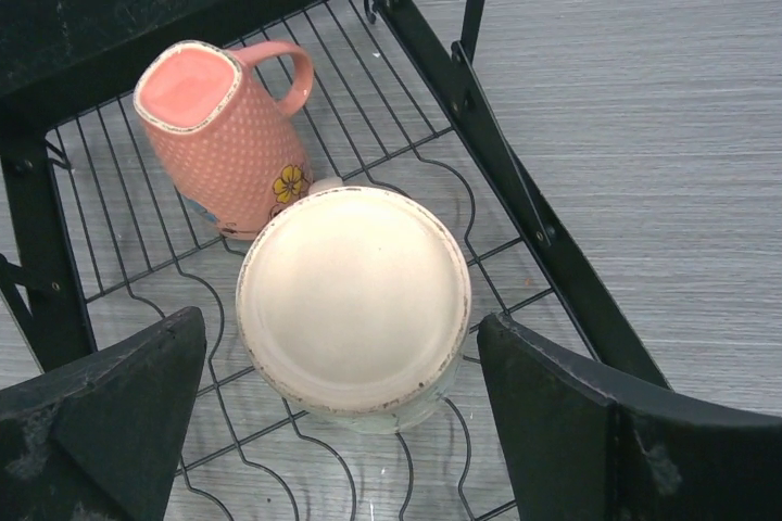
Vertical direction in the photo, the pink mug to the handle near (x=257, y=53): up.
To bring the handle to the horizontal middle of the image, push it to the right.
